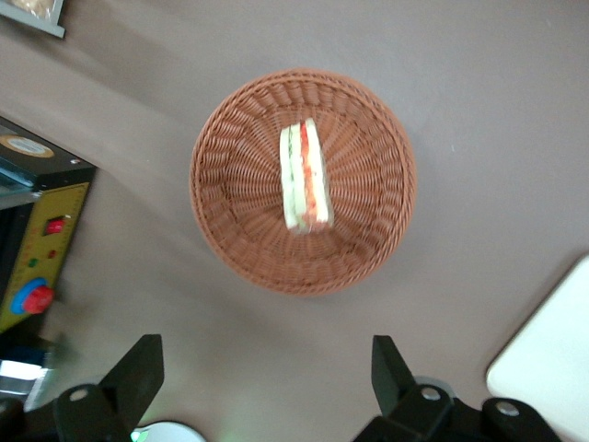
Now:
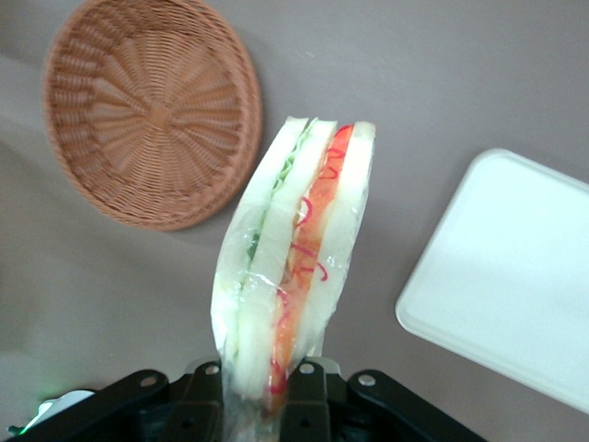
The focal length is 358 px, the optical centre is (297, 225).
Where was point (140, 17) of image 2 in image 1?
[301, 95]
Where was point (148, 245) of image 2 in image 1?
[260, 297]
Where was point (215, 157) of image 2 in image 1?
[349, 230]
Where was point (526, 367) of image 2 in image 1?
out of view
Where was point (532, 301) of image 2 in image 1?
out of view
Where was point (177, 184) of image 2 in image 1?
[305, 248]
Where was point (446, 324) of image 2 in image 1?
[529, 391]
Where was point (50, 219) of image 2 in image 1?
[160, 262]
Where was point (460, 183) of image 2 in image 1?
[566, 275]
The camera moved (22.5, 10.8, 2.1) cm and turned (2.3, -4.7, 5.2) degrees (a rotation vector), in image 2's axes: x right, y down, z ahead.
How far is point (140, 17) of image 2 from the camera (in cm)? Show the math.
Match in image 1: (301, 95)
Lens distortion: small
With the camera's turn undone = (301, 95) rotated by (-2.3, 4.7, -5.2) degrees = (319, 110)
Disparity in x = 319 − 140 = 179 px
Pixels from centre = 319 − 297 = 22 px
Depth = (focal length × move right − pixels from centre × move ahead) / disparity = (358 × 22.5 − 22 × 2.1) / 179 = (8055 − 46.2) / 179 = 8008.8 / 179 = 44.7 cm
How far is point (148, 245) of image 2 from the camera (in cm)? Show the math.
Match in image 1: (260, 297)
Lens distortion: small
With the camera's turn undone = (260, 297) rotated by (-2.3, 4.7, -5.2) degrees = (297, 313)
Disparity in x = 297 − 148 = 149 px
Pixels from centre = 297 − 297 = 0 px
Depth = (focal length × move right − pixels from centre × move ahead) / disparity = (358 × 22.5 − 0 × 2.1) / 149 = (8055 − 0) / 149 = 8055 / 149 = 54.1 cm
